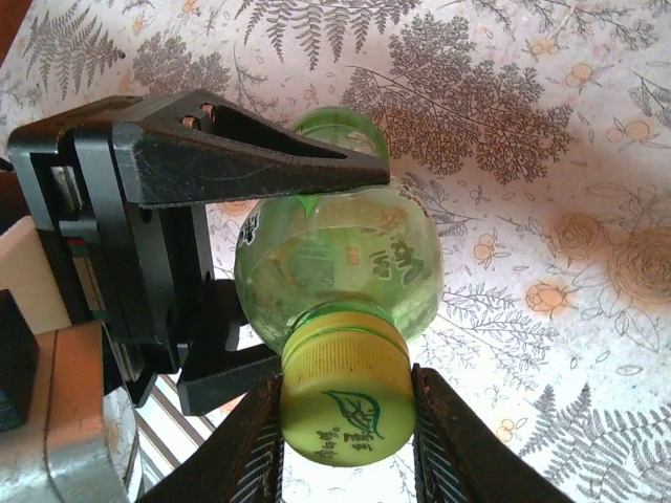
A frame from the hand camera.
Q: Is the gripper's aim within 1.7 inches of the bottle? Format: JSON
A: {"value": true}
Q: To get to the bottle, what vertical direction in the photo does the yellow-green cap near (346, 402) need to move in? Format: JSON
A: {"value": "up"}
